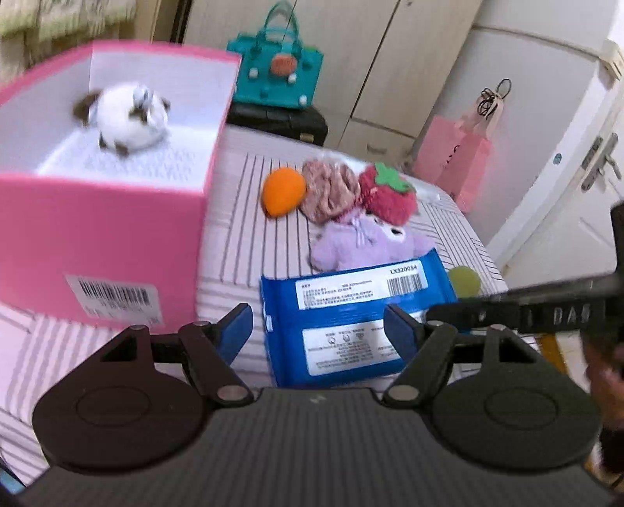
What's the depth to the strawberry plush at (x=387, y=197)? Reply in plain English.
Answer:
The estimated depth of the strawberry plush at (x=387, y=197) from the camera is 0.250 m.
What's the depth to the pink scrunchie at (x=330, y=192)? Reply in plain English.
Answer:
The estimated depth of the pink scrunchie at (x=330, y=192) from the camera is 0.269 m.
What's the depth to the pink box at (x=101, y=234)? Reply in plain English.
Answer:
The estimated depth of the pink box at (x=101, y=234) from the camera is 0.089 m.
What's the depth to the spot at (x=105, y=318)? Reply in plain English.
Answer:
The estimated depth of the spot at (x=105, y=318) from the camera is 0.130 m.
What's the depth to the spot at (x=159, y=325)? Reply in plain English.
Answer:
The estimated depth of the spot at (x=159, y=325) from the camera is 0.141 m.
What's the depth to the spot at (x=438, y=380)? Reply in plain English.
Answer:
The estimated depth of the spot at (x=438, y=380) from the camera is 0.066 m.
